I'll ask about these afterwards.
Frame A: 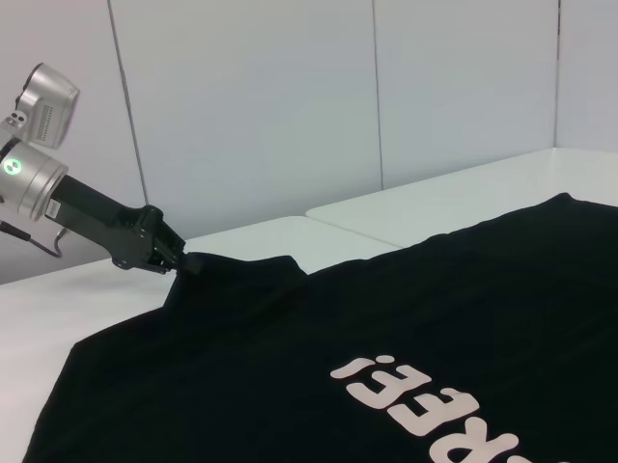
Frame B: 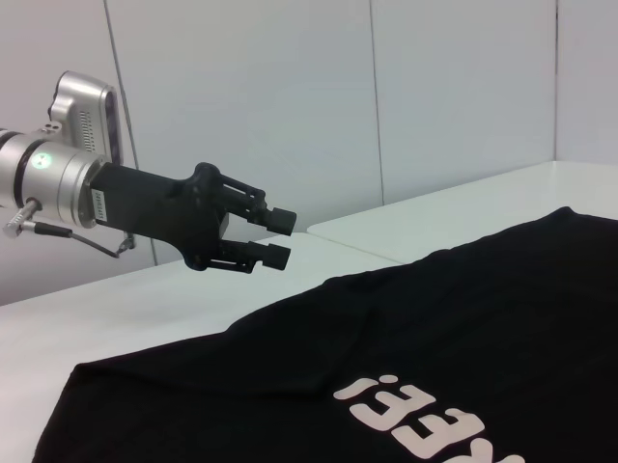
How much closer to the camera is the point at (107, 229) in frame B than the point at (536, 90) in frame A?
287 millimetres
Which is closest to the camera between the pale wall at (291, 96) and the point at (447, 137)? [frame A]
the pale wall at (291, 96)
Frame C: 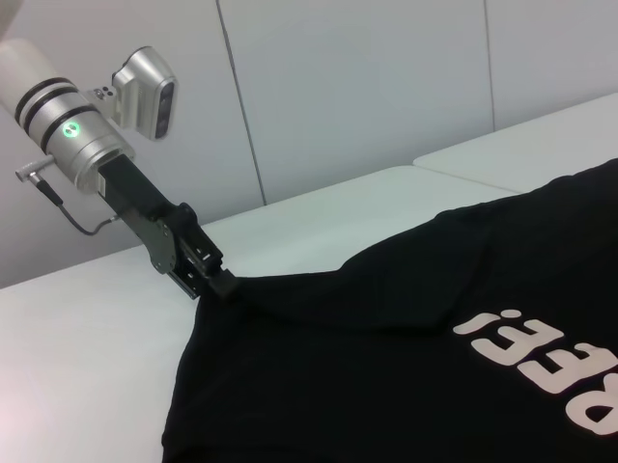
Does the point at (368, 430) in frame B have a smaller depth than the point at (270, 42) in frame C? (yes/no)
yes
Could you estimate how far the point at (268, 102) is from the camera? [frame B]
861 millimetres
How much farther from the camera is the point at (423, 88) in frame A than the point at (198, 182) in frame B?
511 millimetres
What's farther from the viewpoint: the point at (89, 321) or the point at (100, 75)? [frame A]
the point at (100, 75)
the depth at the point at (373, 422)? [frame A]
361 millimetres
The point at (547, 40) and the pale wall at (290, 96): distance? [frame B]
515 millimetres
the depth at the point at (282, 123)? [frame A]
882 millimetres
